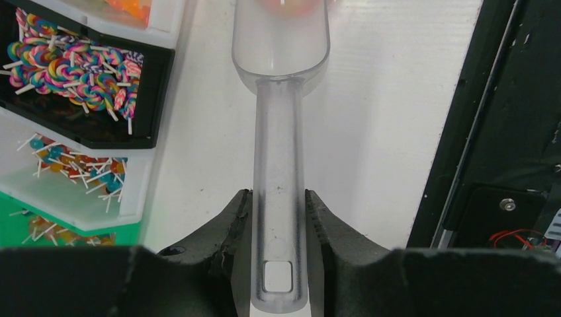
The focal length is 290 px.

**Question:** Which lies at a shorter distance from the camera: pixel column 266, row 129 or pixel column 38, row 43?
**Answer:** Pixel column 266, row 129.

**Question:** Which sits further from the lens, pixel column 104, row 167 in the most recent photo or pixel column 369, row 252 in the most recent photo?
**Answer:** Pixel column 104, row 167 in the most recent photo is more distant.

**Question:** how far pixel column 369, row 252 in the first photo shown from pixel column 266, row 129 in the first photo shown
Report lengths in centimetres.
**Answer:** It comes to 8.7 centimeters.

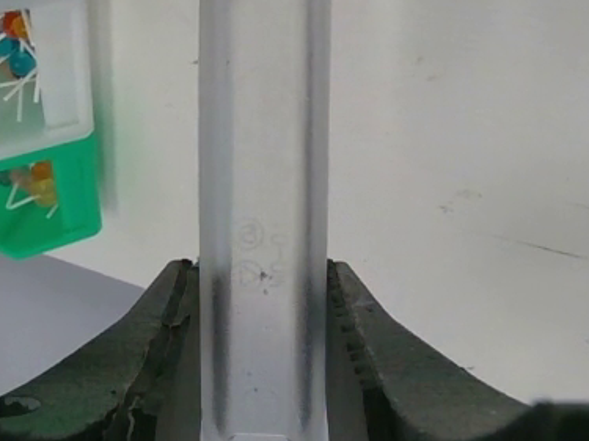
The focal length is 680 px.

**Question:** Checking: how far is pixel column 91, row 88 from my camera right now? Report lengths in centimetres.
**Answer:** Pixel column 91, row 88 sits about 40.3 centimeters away.

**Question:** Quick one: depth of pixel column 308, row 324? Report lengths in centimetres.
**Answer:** I'd say 13.0 centimeters.

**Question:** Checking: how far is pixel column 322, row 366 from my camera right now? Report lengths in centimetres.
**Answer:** Roughly 13.3 centimeters.

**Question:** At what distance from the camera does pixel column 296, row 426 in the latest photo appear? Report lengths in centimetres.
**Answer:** That's 13.0 centimeters.

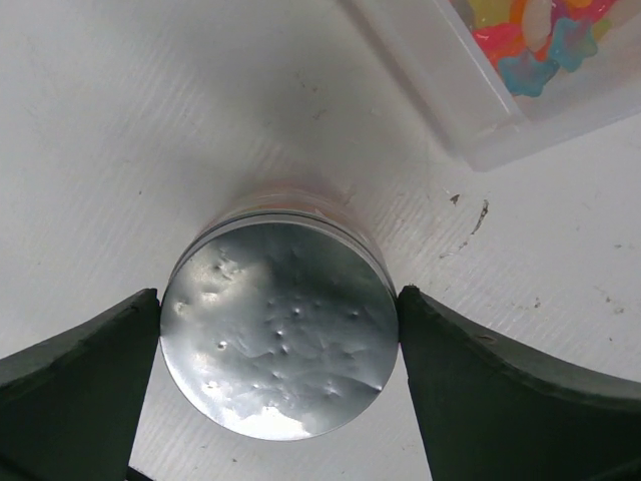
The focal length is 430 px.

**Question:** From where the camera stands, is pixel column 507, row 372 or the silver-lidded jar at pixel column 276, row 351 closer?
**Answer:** The closer one is pixel column 507, row 372.

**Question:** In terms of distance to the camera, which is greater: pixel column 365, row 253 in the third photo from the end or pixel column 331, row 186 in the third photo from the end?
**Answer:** Pixel column 331, row 186 in the third photo from the end, by depth.

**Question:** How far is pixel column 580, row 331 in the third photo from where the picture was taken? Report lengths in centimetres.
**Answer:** 24.0 centimeters from the camera.

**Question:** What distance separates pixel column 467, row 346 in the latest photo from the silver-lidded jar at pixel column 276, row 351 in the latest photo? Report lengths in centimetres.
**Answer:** My estimate is 6.5 centimeters.

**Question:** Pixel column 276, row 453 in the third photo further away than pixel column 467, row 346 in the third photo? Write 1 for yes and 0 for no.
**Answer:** 1

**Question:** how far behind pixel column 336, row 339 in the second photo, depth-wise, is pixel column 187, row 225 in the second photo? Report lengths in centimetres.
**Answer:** It's 42.9 centimeters deeper.

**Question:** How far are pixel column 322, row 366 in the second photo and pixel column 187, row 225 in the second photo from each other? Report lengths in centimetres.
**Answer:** ~40.7 centimeters

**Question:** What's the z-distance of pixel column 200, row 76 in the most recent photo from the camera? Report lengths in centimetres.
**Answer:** Somewhere near 20.2 centimeters.

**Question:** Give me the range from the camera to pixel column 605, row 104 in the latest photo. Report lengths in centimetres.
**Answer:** Roughly 14.7 centimeters from the viewpoint.

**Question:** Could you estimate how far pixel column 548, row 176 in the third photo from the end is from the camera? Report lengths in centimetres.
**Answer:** Looks like 29.3 centimeters.

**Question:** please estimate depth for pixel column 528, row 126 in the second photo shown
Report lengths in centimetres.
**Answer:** 33.1 centimeters or so.

